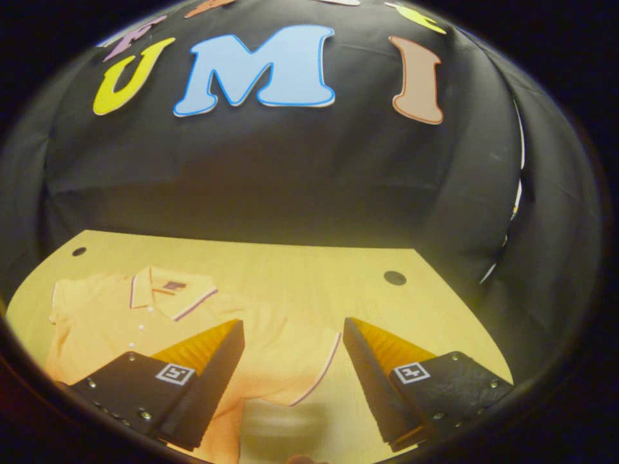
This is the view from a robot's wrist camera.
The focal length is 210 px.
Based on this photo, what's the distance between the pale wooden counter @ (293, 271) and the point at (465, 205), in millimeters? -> 490
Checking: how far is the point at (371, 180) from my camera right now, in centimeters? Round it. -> 43
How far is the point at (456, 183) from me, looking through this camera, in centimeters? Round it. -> 43
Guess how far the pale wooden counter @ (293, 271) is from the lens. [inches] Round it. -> 16
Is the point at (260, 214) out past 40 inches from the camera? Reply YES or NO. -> NO
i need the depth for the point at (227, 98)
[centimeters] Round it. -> 31
